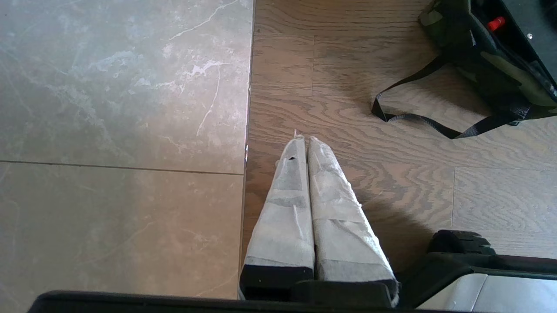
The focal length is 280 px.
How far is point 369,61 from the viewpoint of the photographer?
0.583 metres

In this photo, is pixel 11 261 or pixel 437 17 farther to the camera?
pixel 11 261

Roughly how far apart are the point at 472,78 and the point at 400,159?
0.201m

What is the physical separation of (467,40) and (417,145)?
0.208 m

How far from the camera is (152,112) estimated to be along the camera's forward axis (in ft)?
1.902

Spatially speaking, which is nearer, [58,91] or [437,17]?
[437,17]

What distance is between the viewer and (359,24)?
1.913 feet

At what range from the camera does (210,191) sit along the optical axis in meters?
0.582

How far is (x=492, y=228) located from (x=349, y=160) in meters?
0.332

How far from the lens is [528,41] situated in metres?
0.432

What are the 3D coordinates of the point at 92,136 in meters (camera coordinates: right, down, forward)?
(-0.392, -0.053, 0.580)

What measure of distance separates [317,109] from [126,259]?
0.505 m

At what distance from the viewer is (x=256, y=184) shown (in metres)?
0.584

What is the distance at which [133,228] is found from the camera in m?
0.582

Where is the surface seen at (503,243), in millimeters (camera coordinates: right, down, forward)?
(467, 171, 587)

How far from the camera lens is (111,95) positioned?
1.902 feet

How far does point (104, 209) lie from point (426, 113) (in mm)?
700

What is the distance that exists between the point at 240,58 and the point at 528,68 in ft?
1.619

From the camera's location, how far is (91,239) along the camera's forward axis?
58.3cm

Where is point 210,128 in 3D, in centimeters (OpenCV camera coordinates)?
(-14.5, -6.7, 58.1)
